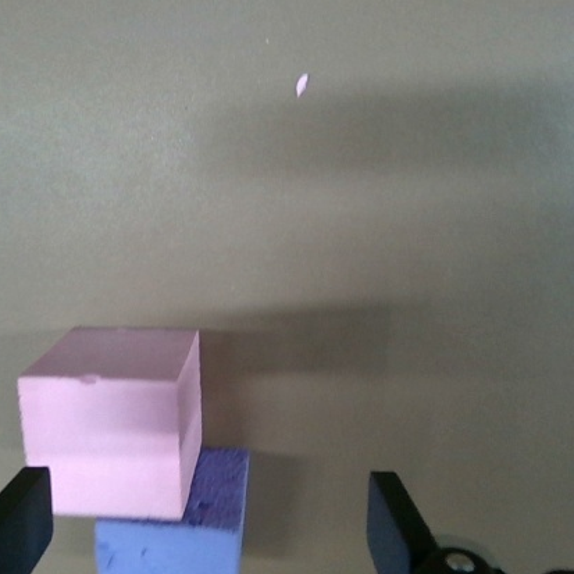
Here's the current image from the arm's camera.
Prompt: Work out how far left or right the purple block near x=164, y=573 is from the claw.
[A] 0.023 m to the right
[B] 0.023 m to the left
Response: [B] 0.023 m to the left

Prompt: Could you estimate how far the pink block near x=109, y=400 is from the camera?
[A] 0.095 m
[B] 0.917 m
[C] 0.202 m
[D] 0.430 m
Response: [C] 0.202 m

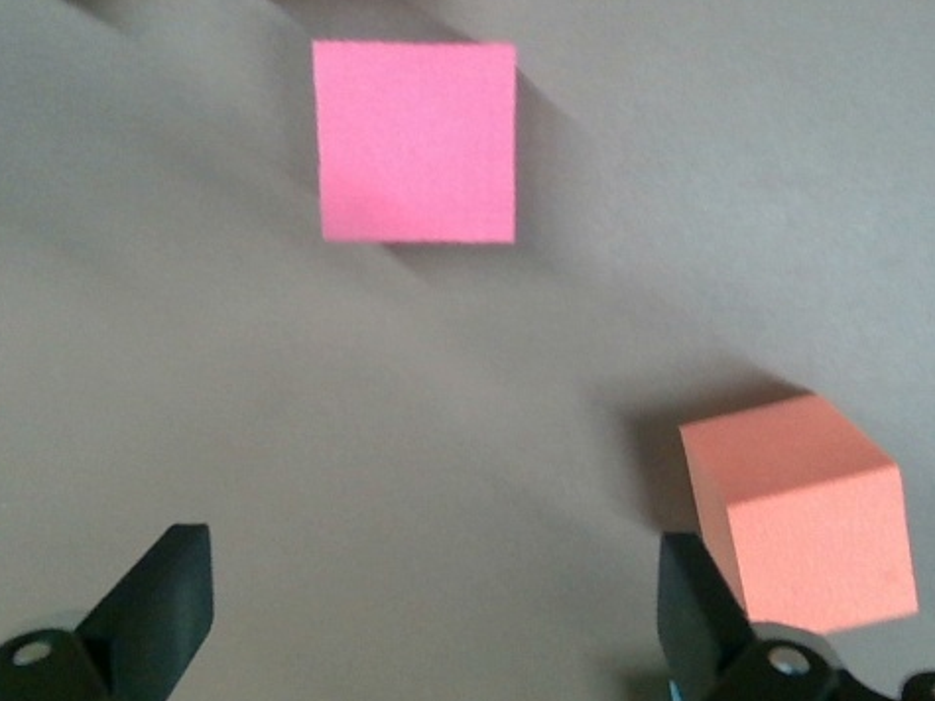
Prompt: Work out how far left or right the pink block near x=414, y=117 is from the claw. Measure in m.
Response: 0.011 m to the left

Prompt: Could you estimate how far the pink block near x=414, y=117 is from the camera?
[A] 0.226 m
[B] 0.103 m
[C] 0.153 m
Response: [A] 0.226 m

